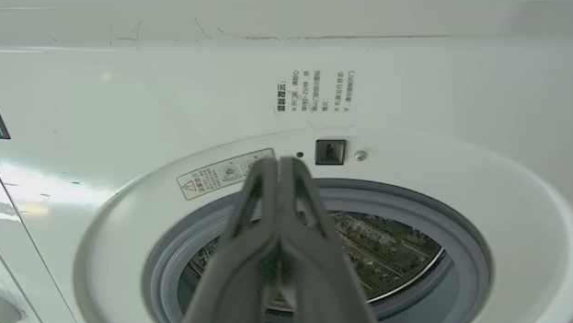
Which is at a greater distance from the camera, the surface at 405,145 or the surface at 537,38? Comparing how far the surface at 405,145 and the surface at 537,38 are from the camera, the farther is the surface at 405,145.
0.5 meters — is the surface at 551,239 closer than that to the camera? Yes.
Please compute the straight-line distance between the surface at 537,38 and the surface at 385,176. The direct distance between the surface at 537,38 and the surface at 385,176 works out to 0.140 meters.
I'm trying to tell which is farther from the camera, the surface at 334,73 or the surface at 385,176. Out of the surface at 334,73 and the surface at 385,176, the one further from the camera is the surface at 385,176.
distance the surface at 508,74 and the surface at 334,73 The direct distance between the surface at 508,74 and the surface at 334,73 works out to 0.104 meters.
